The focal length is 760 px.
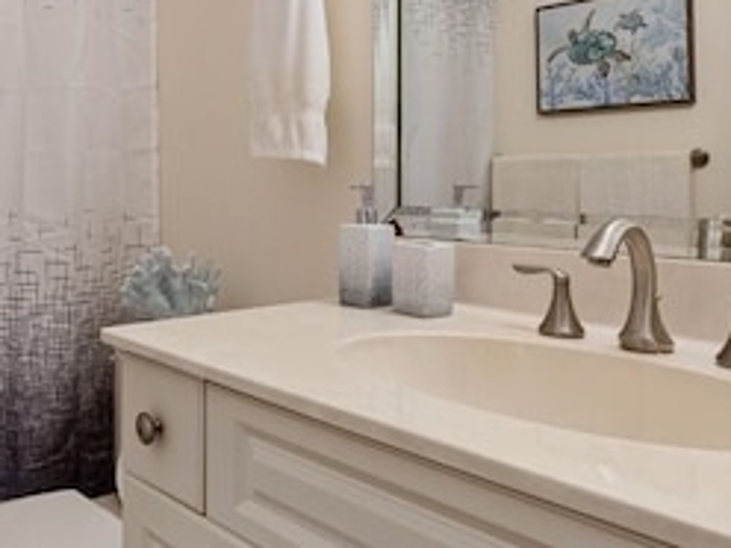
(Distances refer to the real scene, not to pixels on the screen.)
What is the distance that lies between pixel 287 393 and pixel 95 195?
1048 millimetres

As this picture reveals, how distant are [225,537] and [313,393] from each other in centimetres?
23

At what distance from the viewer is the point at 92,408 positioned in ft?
5.50

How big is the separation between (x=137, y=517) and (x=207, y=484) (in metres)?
0.17

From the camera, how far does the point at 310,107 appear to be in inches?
51.5

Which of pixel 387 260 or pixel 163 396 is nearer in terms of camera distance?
pixel 163 396

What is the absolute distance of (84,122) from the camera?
158 cm

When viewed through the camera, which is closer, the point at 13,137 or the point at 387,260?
the point at 387,260

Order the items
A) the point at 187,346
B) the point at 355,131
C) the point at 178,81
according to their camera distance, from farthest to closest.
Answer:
the point at 178,81
the point at 355,131
the point at 187,346

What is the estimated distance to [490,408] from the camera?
3.47 feet

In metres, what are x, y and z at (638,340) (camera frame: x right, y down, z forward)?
(0.30, 0.07, 1.02)

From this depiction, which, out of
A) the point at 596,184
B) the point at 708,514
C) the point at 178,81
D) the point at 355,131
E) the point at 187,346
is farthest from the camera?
the point at 178,81

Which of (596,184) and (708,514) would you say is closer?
(708,514)

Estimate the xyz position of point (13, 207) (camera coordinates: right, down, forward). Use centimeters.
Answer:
(-75, -14, 149)

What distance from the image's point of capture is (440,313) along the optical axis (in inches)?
46.0

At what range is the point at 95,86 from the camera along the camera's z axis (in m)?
1.59

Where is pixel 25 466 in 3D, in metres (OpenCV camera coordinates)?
(-0.74, 0.42, 1.57)

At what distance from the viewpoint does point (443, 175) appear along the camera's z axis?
4.20 ft

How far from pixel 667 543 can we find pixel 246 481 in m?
0.42

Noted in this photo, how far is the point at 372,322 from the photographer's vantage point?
112cm

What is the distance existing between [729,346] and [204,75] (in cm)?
107

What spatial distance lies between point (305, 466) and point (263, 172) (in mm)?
829

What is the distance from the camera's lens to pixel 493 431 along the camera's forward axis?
0.70 metres
